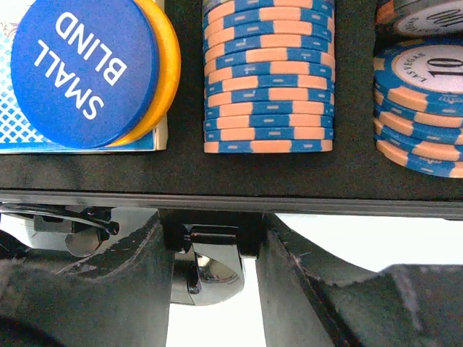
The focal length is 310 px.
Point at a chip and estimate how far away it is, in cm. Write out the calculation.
Location: (260, 146)
Edges: (204, 147), (332, 145)
Size in the image = sqrt((332 - 204)**2 + (147 - 145)**2) = 128 px
Physical size ~ 3.7 cm
Depth = focal length * physical size / size in the image = 310 * 3.7 / 128 = 9.0 cm
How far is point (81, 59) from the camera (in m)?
0.090
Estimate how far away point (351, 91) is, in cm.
9.0
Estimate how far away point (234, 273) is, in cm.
12.7
